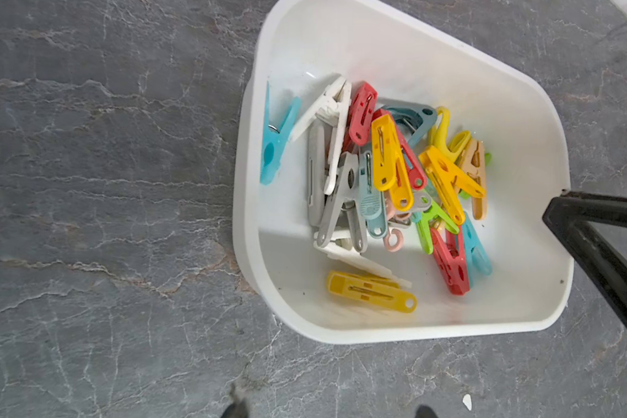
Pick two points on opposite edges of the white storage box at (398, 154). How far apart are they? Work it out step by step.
Actual size ~ 16.2 cm
Edges: (393, 8), (406, 339)
Size in the image = sqrt((406 - 393)**2 + (339 - 8)**2) = 331 px
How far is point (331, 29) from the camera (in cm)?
20.6
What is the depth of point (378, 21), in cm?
20.2
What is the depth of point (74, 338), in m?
0.167
